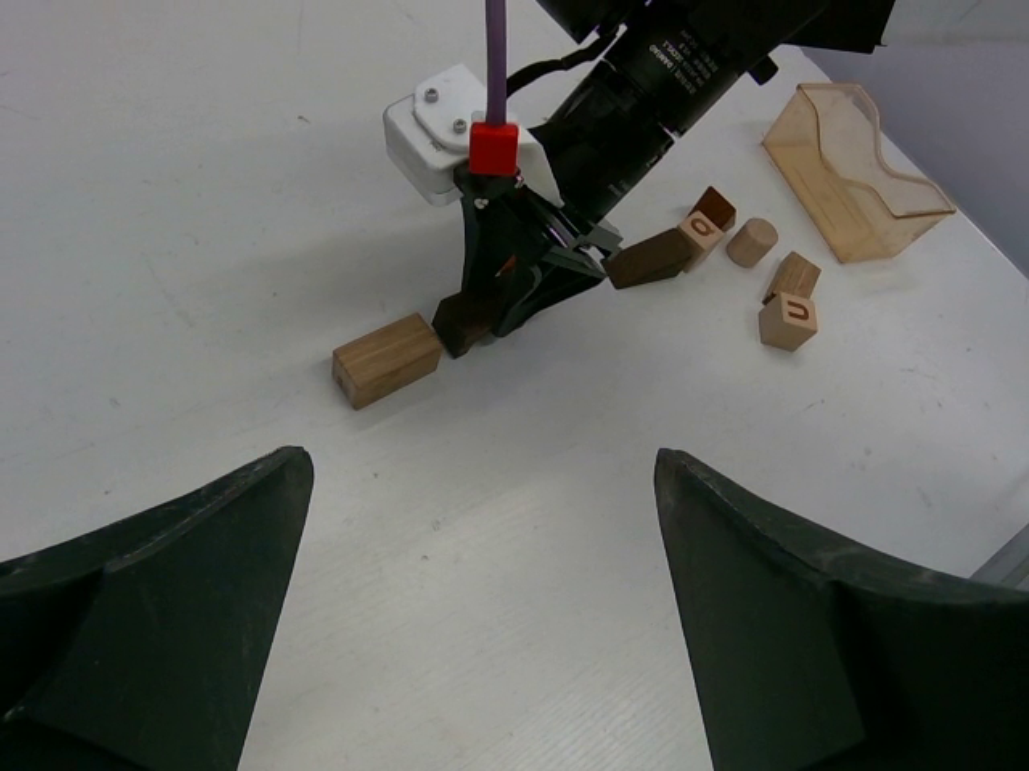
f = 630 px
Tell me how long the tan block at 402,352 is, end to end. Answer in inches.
2.5 inches
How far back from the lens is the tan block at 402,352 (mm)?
375 millimetres
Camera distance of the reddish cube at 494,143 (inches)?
9.5 inches
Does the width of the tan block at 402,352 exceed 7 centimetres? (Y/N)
N
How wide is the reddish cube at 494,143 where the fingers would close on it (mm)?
19 millimetres
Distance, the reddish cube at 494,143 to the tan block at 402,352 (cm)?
16.2 centimetres
